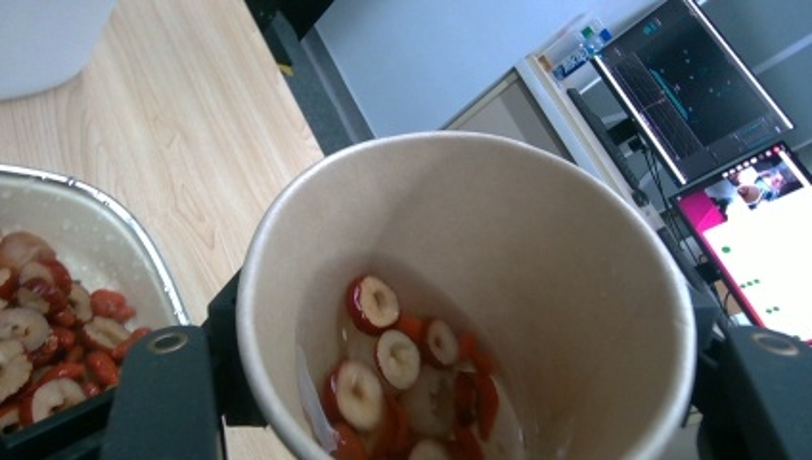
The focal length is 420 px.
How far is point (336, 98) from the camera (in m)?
1.785
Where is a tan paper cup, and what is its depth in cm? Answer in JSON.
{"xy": [460, 288], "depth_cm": 12.7}
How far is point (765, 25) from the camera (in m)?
1.531
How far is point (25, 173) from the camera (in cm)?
15.1
